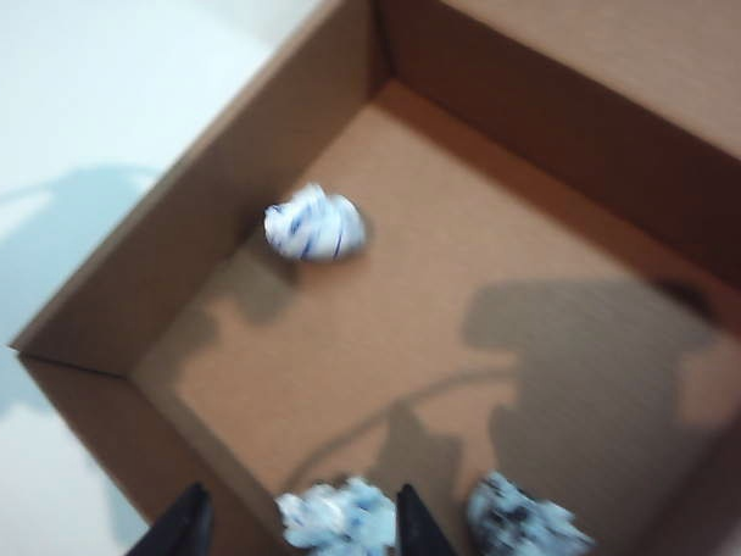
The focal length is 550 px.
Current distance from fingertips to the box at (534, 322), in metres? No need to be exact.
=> The fingertips are 0.15 m from the box.
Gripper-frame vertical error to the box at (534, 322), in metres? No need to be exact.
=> It's 0.04 m down in the gripper's frame.
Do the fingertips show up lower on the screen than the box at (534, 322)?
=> Yes.
